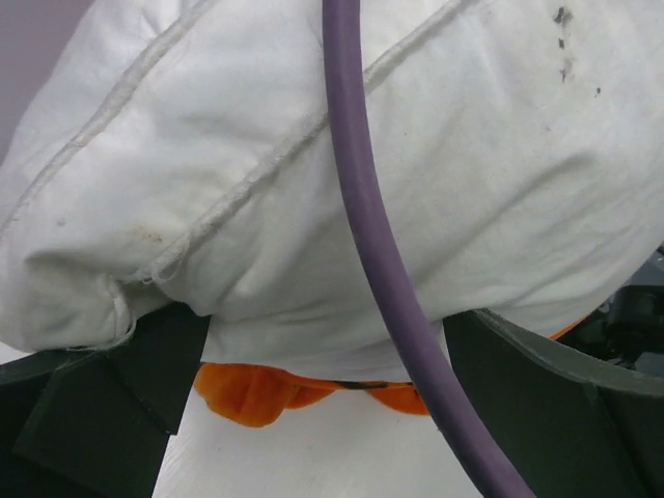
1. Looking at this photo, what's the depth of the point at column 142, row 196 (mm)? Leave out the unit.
80
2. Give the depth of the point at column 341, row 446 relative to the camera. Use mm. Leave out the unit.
486
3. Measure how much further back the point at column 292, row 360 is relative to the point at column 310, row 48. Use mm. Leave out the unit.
42
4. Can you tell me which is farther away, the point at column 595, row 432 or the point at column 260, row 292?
point at column 260, row 292
